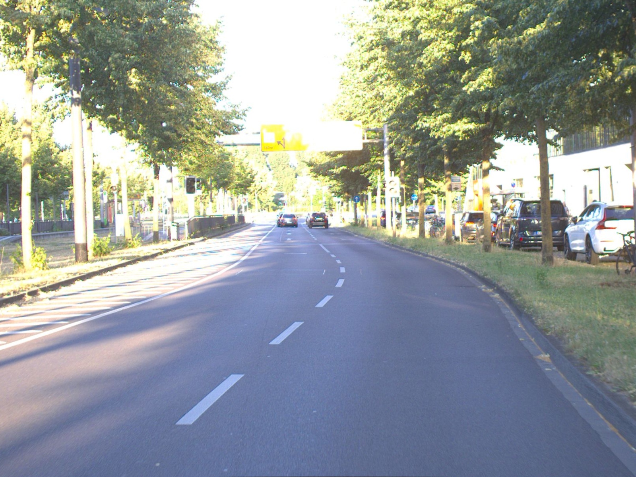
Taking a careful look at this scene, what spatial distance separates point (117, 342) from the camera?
15.2 m

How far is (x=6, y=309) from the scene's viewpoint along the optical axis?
779 inches

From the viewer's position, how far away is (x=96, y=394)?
1089 centimetres

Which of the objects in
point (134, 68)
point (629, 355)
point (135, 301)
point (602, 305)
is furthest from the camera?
point (134, 68)

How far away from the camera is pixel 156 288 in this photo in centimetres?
2531

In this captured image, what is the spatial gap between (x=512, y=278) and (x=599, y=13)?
5.38m

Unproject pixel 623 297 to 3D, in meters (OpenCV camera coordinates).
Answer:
(4.22, 0.81, 18.80)

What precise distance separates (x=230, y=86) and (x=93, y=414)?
5196 cm

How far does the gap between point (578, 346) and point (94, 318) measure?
748 cm

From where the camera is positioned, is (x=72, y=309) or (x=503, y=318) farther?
(x=72, y=309)

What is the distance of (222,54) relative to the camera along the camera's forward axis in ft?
164

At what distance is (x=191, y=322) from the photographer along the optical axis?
17587 mm

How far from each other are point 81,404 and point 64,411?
43cm

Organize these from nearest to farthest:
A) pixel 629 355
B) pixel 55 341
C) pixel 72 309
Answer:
pixel 629 355 → pixel 55 341 → pixel 72 309

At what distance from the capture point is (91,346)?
48.2ft

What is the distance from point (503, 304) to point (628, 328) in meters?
7.26

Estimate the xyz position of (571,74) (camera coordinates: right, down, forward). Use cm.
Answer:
(467, -299, 2500)

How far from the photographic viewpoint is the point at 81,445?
28.3 feet

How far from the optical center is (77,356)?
1374 centimetres

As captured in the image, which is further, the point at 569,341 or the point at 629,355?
the point at 569,341

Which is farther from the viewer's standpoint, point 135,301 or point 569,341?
point 135,301

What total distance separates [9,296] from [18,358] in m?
7.91

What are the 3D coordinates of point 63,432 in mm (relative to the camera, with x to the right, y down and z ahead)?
(-1696, 1289, 9107)
